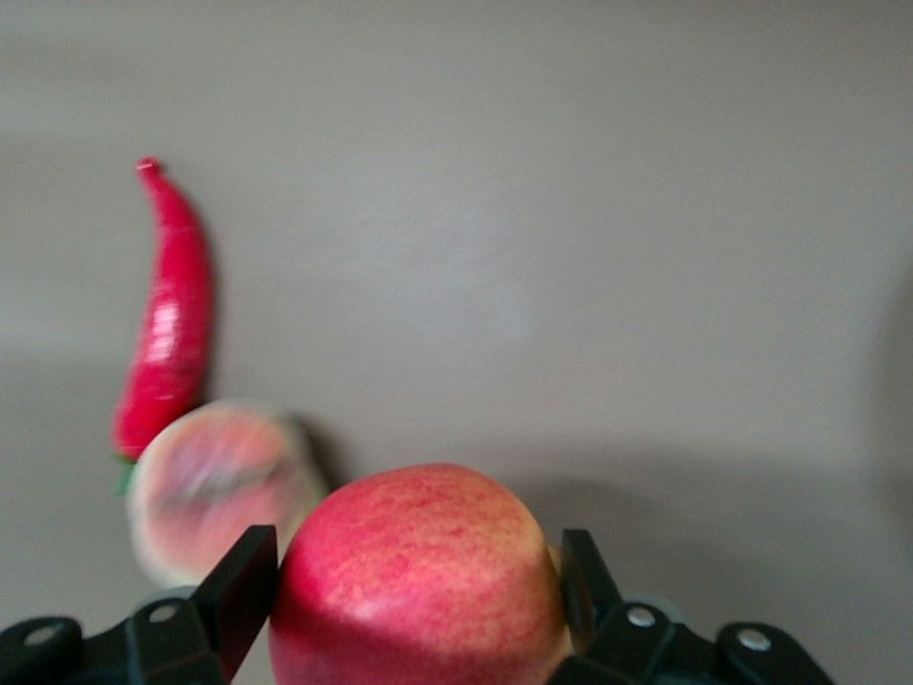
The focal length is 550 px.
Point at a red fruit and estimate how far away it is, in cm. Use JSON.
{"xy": [420, 578], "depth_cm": 11.9}
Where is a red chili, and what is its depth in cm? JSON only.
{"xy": [169, 364], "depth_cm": 28.8}
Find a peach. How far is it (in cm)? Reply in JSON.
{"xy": [230, 467], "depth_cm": 24.3}
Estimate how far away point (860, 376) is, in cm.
24.4
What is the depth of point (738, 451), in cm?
25.2
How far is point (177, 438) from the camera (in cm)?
24.6
